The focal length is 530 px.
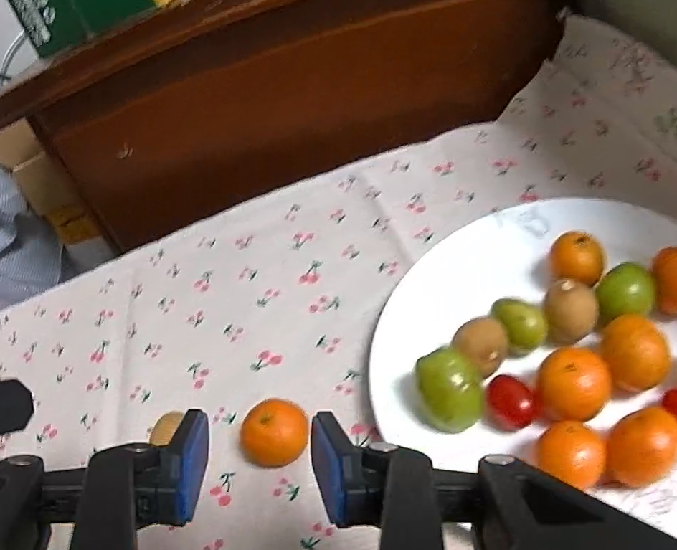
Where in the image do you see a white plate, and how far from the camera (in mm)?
(442,275), 290 mm

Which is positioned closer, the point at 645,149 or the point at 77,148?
the point at 645,149

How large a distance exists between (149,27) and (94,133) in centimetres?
11.4

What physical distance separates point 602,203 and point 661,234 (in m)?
0.042

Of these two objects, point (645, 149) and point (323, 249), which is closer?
point (645, 149)

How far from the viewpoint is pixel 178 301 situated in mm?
353

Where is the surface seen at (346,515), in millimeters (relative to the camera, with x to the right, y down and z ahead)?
(3, 46, 96)

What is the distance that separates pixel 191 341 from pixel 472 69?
0.290 m

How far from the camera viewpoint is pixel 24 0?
12.44 inches

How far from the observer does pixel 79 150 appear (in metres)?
0.413

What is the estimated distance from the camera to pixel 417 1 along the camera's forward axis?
0.351 metres

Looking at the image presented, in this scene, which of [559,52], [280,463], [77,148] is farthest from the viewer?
[77,148]

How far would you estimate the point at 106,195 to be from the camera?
446 mm

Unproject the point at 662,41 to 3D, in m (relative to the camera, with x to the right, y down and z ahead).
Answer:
(0.202, -0.140, 0.258)

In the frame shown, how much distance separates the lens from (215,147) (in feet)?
1.388

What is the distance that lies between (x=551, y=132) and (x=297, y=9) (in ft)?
0.661

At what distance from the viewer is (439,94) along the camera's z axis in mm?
401

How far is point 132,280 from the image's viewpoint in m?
0.385

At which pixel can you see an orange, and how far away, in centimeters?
[275, 433], 23.2 centimeters
